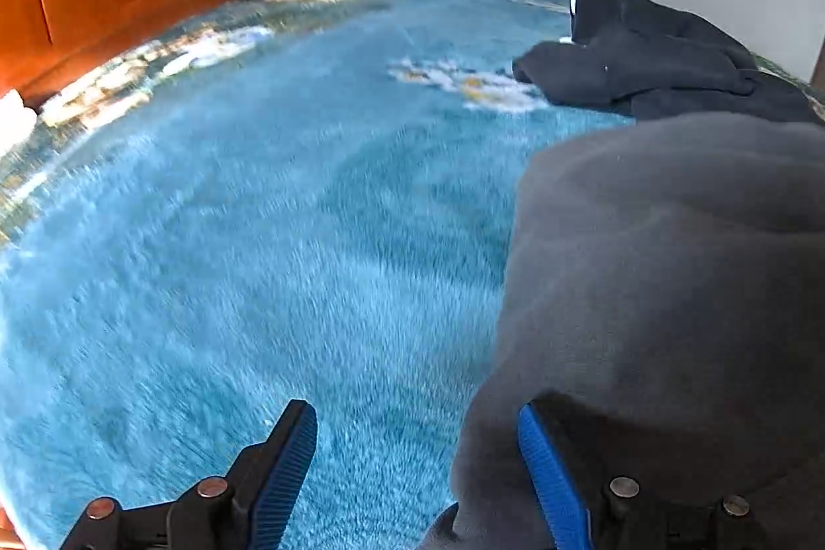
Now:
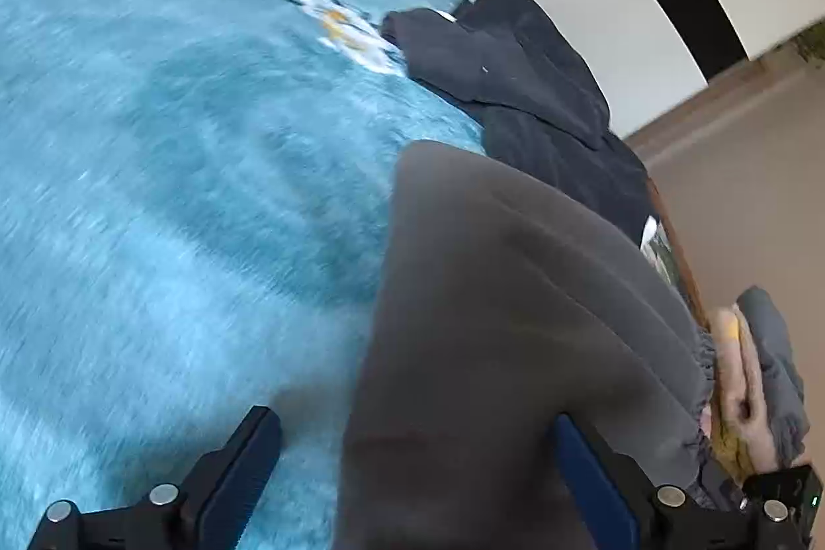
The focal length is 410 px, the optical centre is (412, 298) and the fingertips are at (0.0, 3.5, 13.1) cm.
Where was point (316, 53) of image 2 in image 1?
[463, 117]
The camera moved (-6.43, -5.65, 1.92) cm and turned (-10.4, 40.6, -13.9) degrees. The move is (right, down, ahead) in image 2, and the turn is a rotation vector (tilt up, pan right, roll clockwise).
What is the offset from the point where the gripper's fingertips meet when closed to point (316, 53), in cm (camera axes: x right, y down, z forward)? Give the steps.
Same point in image 1: (463, 117)
Lens distortion: too large to triangulate
Estimated depth ≈ 26.3 cm
Right of the camera ≈ -7.3 cm
Down from the camera ≈ -18.5 cm
Offset = (right, down, depth) − fingertips = (-7.3, -18.5, 26.3) − (0.0, 3.5, 13.1) = (-7.3, -22.0, 13.2) cm
Would the fingertips close on that exact spot? no
